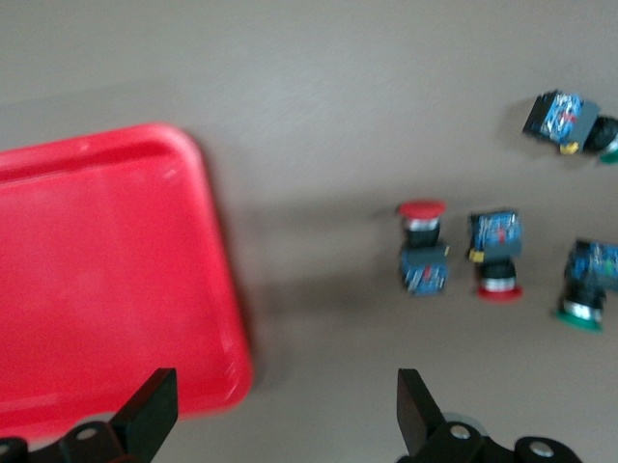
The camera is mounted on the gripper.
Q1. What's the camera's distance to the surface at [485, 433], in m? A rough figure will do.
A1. approx. 0.39 meters

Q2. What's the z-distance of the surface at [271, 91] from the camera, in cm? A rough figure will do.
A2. approx. 31 centimeters

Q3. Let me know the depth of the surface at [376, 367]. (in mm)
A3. approx. 372 millimeters

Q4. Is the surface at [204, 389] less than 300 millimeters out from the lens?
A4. no

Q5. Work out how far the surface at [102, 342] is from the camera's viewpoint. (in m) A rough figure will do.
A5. approx. 0.37 meters

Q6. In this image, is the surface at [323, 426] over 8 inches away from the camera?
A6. yes

